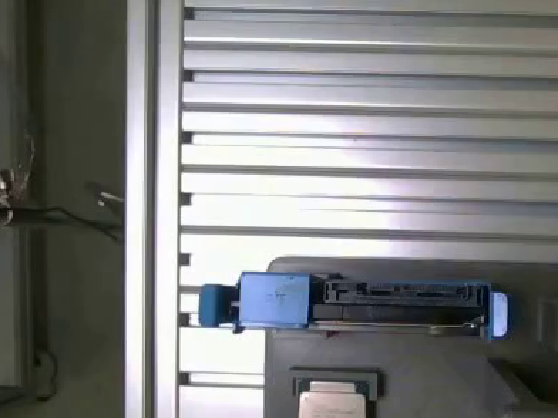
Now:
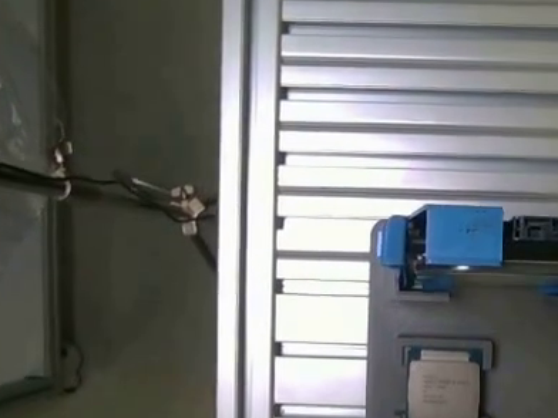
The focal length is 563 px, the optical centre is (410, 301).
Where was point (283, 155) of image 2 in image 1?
[188, 196]
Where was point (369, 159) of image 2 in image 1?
[266, 200]
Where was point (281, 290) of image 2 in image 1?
[186, 323]
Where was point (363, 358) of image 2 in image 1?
[262, 388]
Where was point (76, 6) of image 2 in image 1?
[48, 21]
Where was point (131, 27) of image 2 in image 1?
[103, 42]
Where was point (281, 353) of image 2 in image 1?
[187, 382]
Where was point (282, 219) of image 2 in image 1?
[187, 256]
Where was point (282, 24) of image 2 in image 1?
[184, 72]
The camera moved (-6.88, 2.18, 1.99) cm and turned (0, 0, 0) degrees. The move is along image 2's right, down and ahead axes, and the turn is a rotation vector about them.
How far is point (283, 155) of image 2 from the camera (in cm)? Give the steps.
In image 1: (188, 196)
Lens distortion: small
With the camera's turn undone = (188, 196) rotated by (0, 0, 0) degrees = (188, 196)
Shift in x = 188 - 283 = -95 px
Pixels from centre = 188 - 410 = -222 px
Depth = (focal length * move right - pixels from centre * move ahead) / shift = (563 * (-6.88) - (-222) * 1.99) / (-95) = (-3873.44 - (-441.78)) / (-95) = -3431.66 / (-95) = 36.1 cm
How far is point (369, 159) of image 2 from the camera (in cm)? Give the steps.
In image 1: (266, 200)
Lens distortion: small
With the camera's turn undone = (266, 200) rotated by (0, 0, 0) degrees = (266, 200)
Shift in x = 266 - 369 = -103 px
Pixels from centre = 266 - 410 = -144 px
Depth = (focal length * move right - pixels from centre * move ahead) / shift = (563 * (-6.88) - (-144) * 1.99) / (-103) = (-3873.44 - (-286.56)) / (-103) = -3586.88 / (-103) = 34.8 cm
